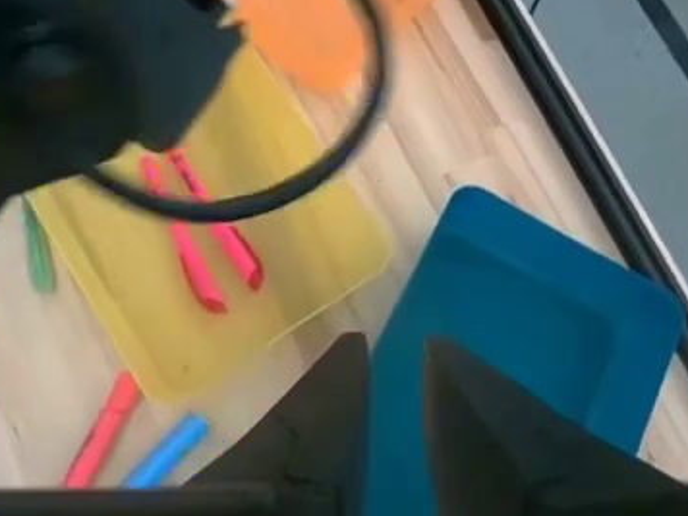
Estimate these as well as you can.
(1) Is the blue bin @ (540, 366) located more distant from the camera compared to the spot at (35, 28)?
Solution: Yes.
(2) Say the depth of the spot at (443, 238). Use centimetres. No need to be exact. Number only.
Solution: 50
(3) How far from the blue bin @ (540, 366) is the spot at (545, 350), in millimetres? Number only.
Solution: 13
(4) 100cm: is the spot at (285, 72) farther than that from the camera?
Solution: No.
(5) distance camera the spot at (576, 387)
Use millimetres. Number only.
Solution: 487
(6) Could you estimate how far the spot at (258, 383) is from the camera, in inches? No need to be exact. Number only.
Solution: 18
